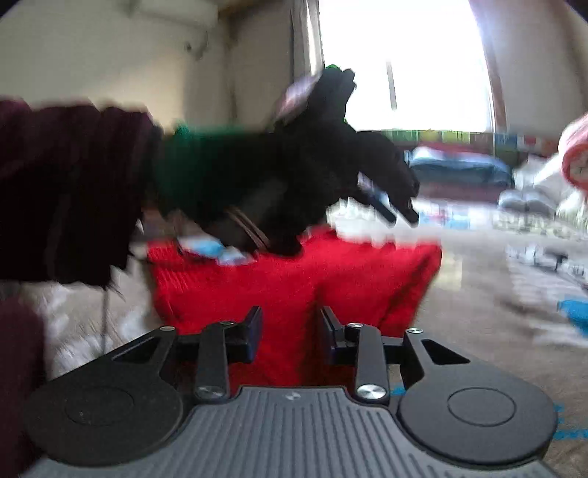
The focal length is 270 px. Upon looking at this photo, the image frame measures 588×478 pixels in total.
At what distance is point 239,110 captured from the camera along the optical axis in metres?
2.229

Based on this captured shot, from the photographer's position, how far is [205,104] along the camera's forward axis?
2042 millimetres

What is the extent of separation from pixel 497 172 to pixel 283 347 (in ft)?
4.302

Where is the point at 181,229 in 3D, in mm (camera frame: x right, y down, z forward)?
(-252, -44, 601)

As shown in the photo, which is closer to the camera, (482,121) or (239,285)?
(239,285)

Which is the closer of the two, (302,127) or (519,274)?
(302,127)

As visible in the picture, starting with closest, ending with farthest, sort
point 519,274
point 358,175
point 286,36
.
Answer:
point 358,175
point 519,274
point 286,36

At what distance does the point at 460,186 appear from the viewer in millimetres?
1066

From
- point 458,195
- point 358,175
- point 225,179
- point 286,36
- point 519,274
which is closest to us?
point 225,179

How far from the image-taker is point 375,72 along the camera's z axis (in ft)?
5.274

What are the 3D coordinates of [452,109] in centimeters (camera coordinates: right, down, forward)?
(106.6, -91.9, 141.0)

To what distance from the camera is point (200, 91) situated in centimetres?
197.5

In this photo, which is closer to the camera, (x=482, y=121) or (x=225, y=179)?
(x=225, y=179)

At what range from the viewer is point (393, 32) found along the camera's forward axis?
4.658 feet

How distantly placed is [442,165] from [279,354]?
1.275 metres

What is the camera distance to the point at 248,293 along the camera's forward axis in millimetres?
266

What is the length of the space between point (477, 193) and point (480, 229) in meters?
0.669

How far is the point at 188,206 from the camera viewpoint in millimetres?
185

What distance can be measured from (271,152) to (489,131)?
171.9 centimetres

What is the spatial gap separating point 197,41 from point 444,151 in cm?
219.6

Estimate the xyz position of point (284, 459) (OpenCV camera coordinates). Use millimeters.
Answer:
(-1, 36, 37)

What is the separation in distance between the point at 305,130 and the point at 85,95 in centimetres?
200.3

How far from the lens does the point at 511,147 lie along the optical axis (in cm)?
116.1
